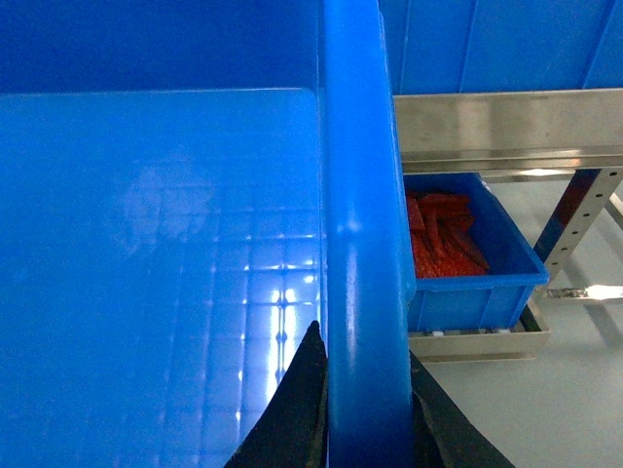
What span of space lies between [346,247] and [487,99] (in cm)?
45.2

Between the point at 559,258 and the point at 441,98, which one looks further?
the point at 559,258

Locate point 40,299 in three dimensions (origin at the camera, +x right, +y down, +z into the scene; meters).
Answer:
(-0.174, 0.036, 0.242)

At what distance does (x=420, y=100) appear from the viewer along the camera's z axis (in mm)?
455

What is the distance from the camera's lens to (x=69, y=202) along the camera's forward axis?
26.3 centimetres

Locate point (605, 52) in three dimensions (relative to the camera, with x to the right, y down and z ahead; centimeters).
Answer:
(30.8, -20.4, 41.6)

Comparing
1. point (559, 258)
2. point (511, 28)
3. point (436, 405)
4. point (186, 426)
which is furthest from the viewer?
point (559, 258)

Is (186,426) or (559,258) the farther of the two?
(559,258)

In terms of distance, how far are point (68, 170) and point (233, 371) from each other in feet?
0.606

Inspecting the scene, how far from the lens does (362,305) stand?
7.8 centimetres

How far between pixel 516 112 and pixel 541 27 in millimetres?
91

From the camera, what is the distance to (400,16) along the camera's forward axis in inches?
15.37

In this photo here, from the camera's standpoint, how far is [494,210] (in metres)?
0.908

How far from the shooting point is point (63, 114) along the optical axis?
290 millimetres

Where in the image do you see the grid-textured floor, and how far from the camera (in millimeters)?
(194,292), 239 millimeters

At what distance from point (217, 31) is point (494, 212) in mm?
807

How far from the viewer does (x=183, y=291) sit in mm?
240

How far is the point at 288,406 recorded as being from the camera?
6.8 cm
